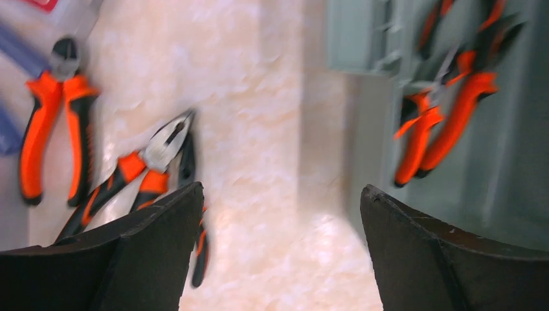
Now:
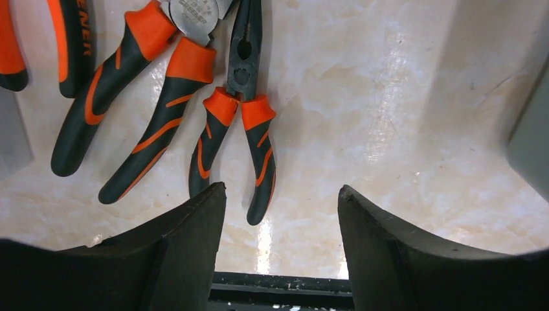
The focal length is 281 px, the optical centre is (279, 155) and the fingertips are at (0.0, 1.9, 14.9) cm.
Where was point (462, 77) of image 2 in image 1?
[312, 179]
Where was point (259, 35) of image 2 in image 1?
[194, 164]
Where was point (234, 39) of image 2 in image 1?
[180, 168]
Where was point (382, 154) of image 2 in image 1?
[278, 228]
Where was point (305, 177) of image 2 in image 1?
[231, 249]
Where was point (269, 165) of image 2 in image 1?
[204, 241]
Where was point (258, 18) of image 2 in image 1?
[193, 156]
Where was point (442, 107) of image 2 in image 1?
[306, 196]
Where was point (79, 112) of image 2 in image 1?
[78, 216]
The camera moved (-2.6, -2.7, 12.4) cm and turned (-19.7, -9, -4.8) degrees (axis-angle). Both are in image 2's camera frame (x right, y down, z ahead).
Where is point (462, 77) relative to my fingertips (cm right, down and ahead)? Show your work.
Same point in image 1: (312, 179)
Lens distortion: small
Corrected for the turn = (312, 179) rotated by (19.7, 9, 4.8) degrees = (362, 85)
Parallax in x = 362 - 462 = -100 px
Pixels from centre = 362 - 279 = 83 px
Depth = (focal length * move right - pixels from centre * move ahead) / parallax = (281 * (-2.6) - 83 * 12.4) / (-100) = (-730.6 - 1029.2) / (-100) = -1759.8 / (-100) = 17.6 cm
Right of the camera ~ 11.7 cm
Down from the camera ~ -5.0 cm
From the fingertips = (right, down, depth) - fingertips = (11.7, -5.0, 17.6) - (0.0, 1.9, 14.9) = (11.7, -6.9, 2.7) cm
If I closed now, would that point be between the fingertips? no
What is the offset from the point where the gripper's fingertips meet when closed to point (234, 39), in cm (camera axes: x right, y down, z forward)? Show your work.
Same point in image 1: (180, 168)
Lens distortion: small
Corrected for the turn = (180, 168) rotated by (19.7, 9, 4.8) degrees = (228, 64)
Parallax in y = 64 - 39 = 25 px
Pixels from centre = 64 - 155 = -91 px
Depth = (focal length * move down - pixels from centre * move ahead) / parallax = (281 * (-2.7) - (-91) * 12.4) / 25 = (-758.7 - (-1128.4)) / 25 = 369.7 / 25 = 14.8 cm
Right of the camera = (x - centre x) * depth / focal length = (234 - 279) * 14.8 / 281 = -2.4 cm
Down from the camera = (y - centre y) * depth / focal length = (39 - 155) * 14.8 / 281 = -6.1 cm
From the fingertips = (right, down, depth) - fingertips = (-2.4, -6.1, 14.8) - (0.0, 1.9, 14.9) = (-2.4, -8.0, -0.1) cm
If I closed now, would that point be between the fingertips? no
